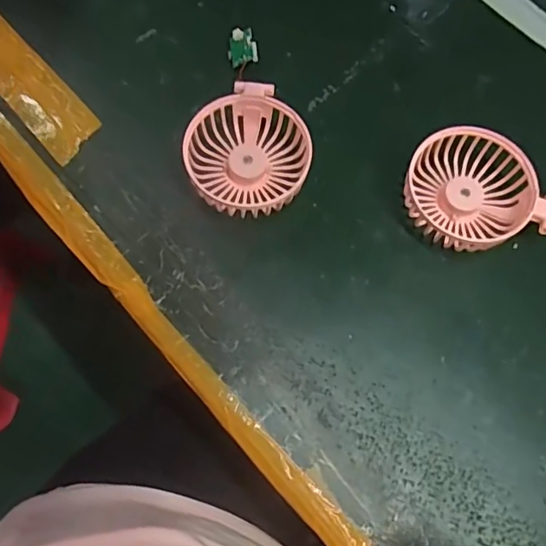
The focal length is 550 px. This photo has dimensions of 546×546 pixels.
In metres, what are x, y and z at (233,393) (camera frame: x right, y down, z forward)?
(-0.026, 0.080, 0.364)

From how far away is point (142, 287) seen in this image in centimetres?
38.3

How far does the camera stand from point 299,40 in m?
0.456

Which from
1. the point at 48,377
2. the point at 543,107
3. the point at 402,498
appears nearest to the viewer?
the point at 402,498

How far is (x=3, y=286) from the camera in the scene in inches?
37.99

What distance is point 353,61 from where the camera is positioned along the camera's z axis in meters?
0.453

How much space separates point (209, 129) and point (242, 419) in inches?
8.20

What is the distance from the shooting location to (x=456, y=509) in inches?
13.63

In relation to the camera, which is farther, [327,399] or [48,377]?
[48,377]

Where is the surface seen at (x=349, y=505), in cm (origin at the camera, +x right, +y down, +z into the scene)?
(4.8, 14.5, 34.4)

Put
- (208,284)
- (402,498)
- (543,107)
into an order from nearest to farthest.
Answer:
(402,498) → (208,284) → (543,107)

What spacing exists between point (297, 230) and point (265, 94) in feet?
0.342

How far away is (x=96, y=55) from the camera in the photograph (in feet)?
1.459

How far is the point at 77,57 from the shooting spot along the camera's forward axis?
44.3cm

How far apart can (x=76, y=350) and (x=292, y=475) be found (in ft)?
2.917

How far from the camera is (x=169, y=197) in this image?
0.409 metres

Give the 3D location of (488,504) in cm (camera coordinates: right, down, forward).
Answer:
(13.6, 14.6, 34.7)

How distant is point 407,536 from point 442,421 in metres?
0.075

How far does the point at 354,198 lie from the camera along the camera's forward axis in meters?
0.412

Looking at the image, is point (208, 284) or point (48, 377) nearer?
point (208, 284)

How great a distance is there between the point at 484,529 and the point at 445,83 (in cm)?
33.1

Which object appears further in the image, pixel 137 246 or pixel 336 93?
pixel 336 93

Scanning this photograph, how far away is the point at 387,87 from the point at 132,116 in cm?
20.6
